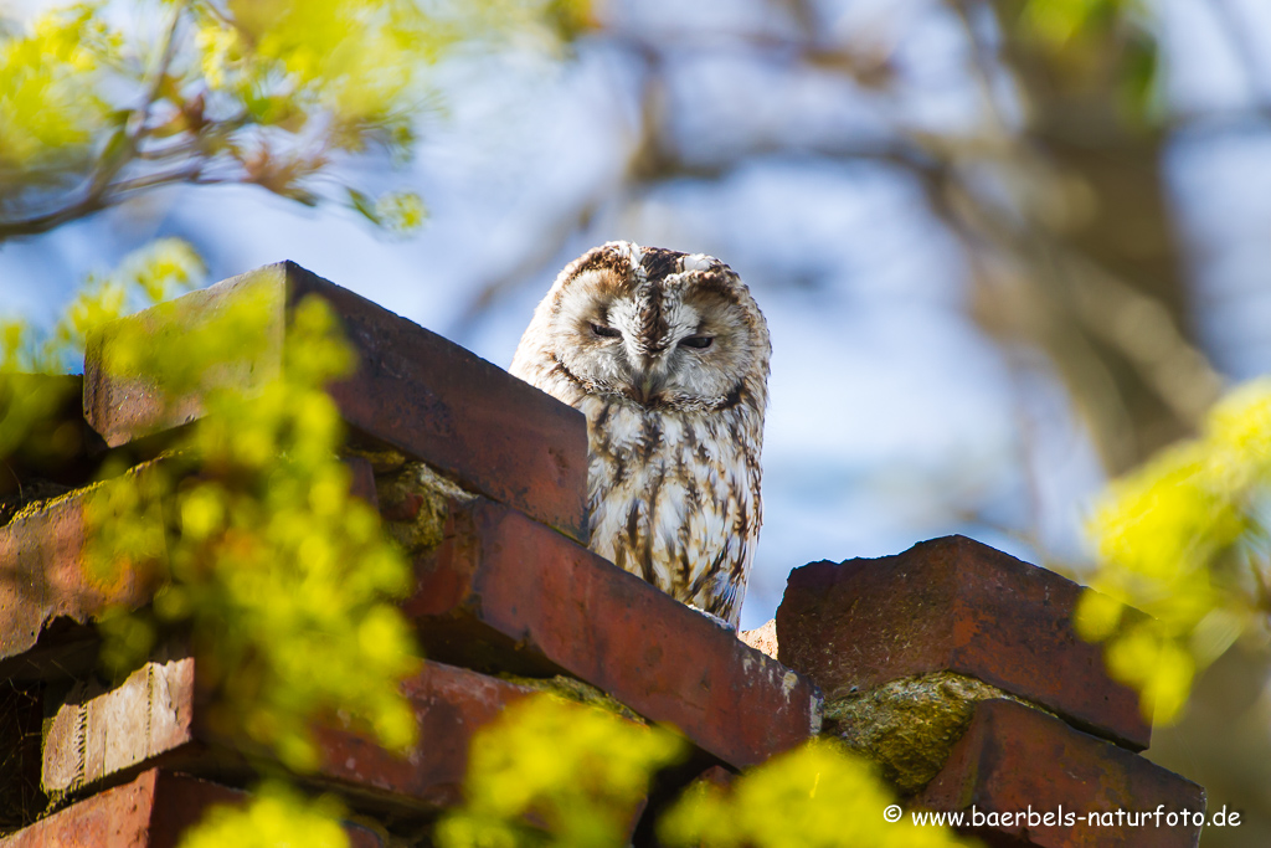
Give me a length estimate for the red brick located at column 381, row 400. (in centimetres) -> 25.0 cm
